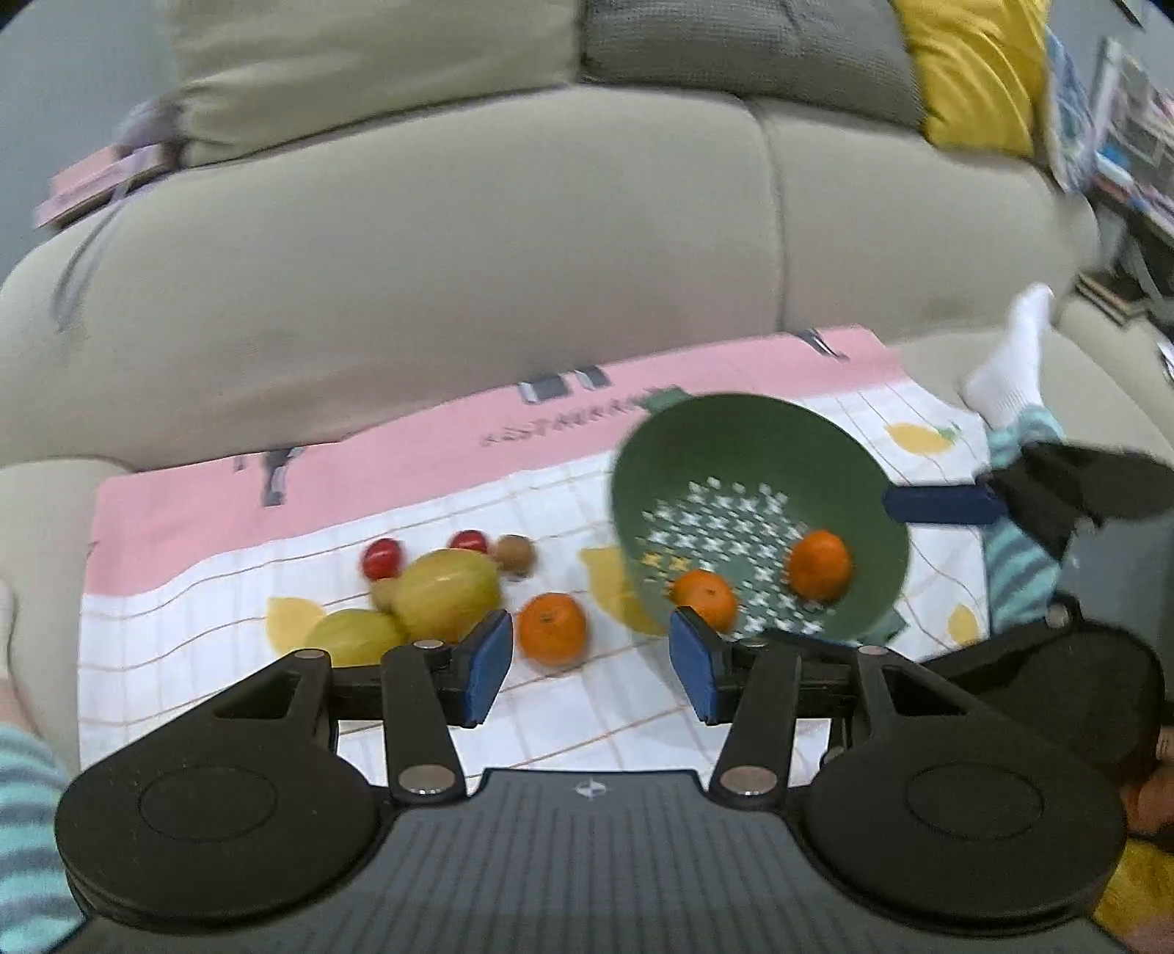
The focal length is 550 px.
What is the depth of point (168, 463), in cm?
44.7
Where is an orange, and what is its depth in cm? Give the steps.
Position in the image: (552, 628)
Edges: (552, 592), (552, 671)
Size in the image = 671 - 592 = 79 px
True size ≈ 4.9 cm
Depth = focal length * true size / size in the image = 550 * 4.9 / 79 = 34.1 cm
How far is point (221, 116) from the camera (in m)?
0.34
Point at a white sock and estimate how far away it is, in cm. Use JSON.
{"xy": [1010, 360], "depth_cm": 49.4}
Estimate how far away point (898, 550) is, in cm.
30.5
